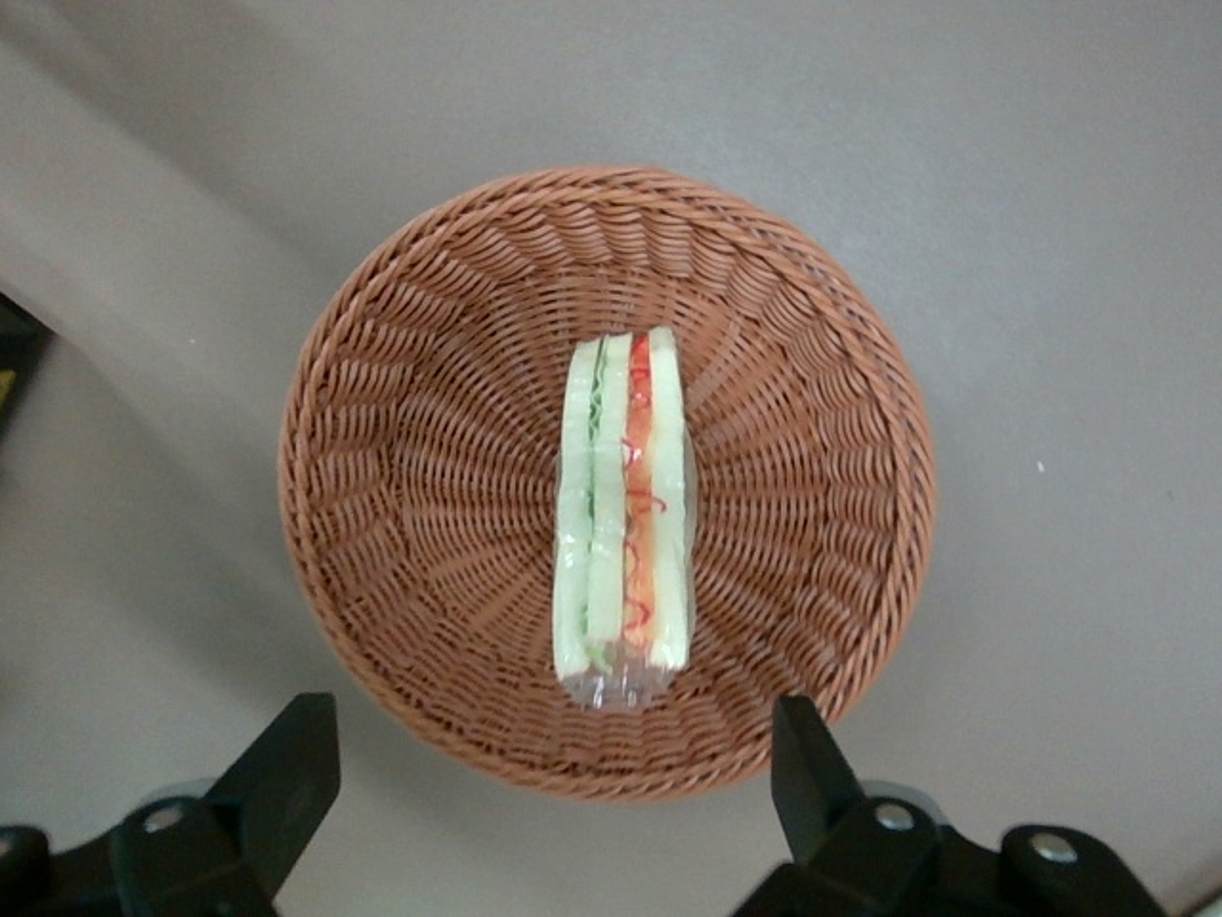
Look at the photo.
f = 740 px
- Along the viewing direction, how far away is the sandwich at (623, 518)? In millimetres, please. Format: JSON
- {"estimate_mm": 283}
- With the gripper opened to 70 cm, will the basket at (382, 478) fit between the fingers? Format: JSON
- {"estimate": true}
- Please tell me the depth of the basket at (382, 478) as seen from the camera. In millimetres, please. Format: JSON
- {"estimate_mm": 379}
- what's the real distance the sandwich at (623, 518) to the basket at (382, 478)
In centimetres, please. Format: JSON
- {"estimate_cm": 15.6}
